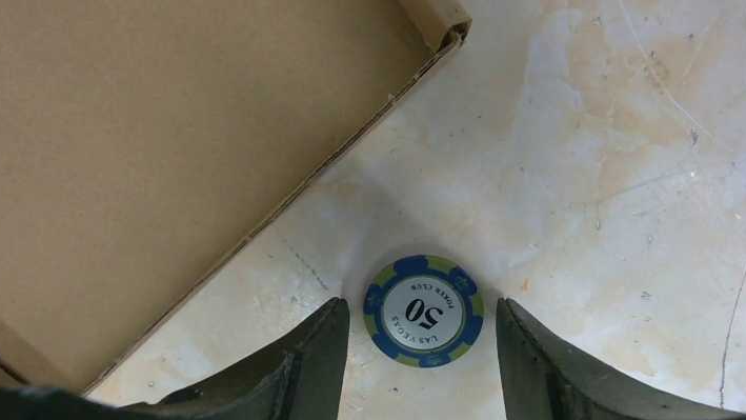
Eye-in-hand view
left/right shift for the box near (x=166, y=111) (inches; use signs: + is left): 3.1
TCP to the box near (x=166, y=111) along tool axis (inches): 1.6
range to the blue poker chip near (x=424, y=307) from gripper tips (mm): 3
